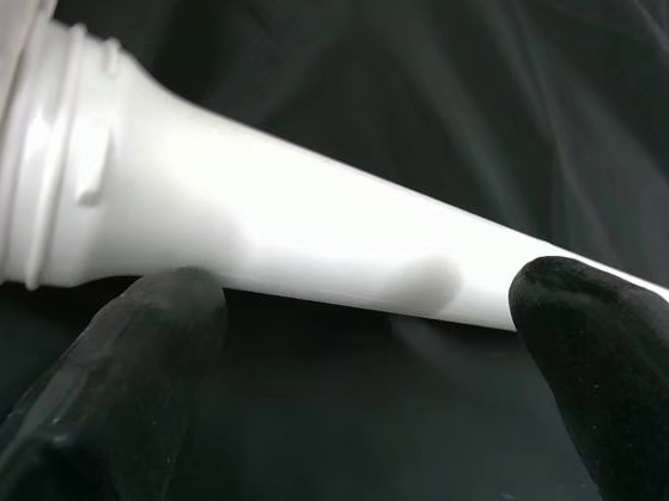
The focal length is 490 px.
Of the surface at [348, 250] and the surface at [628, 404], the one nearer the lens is the surface at [628, 404].
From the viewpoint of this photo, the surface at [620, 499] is 0.067 meters away.
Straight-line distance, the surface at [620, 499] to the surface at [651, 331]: 0.024 meters.
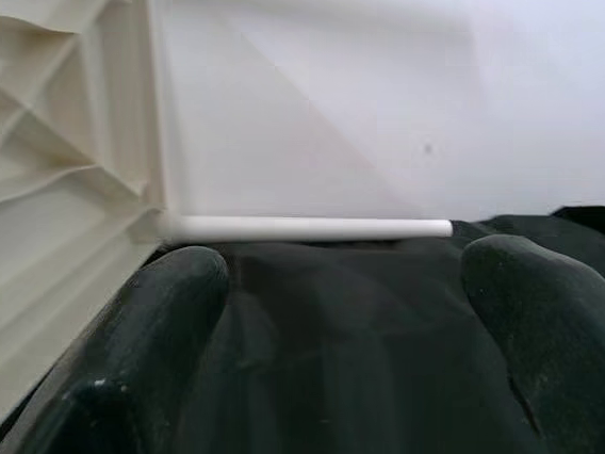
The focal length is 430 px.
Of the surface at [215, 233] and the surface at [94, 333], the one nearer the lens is the surface at [94, 333].
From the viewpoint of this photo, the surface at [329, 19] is 0.495 meters away.
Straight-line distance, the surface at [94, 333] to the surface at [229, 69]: 0.494 meters.
